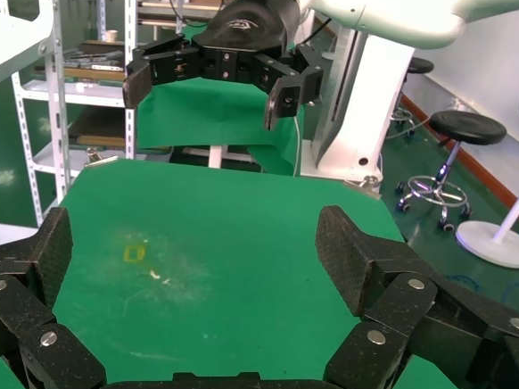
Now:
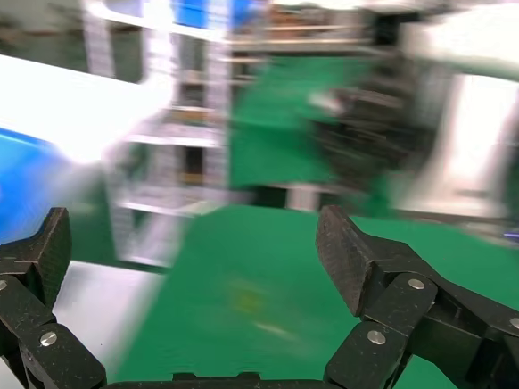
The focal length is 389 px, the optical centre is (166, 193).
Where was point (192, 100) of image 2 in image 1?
[110, 61]
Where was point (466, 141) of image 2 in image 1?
[361, 113]
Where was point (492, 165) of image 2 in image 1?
[381, 136]
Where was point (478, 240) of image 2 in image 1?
[356, 193]
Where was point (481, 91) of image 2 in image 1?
[374, 66]
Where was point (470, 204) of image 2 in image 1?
[362, 171]
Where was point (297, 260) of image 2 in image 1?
[191, 211]
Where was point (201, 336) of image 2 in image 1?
[85, 287]
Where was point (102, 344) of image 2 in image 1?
out of view
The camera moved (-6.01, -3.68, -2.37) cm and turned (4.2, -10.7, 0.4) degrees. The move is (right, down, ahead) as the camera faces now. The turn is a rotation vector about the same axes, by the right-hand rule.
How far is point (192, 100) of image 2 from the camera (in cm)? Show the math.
Same point in image 1: (110, 61)
Lens distortion: small
With the camera's turn undone = (110, 61) rotated by (-4.2, 10.7, -0.4) degrees = (183, 93)
Shift in x = 183 - 192 = -9 px, too small to triangulate
Depth ≈ 179.4 cm
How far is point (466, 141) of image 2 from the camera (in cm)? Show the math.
Same point in image 1: (361, 113)
Lens distortion: small
With the camera's turn undone = (361, 113) rotated by (-4.2, 10.7, -0.4) degrees = (458, 133)
Shift in x = 458 - 466 = -8 px, too small to triangulate
Depth ≈ 169.1 cm
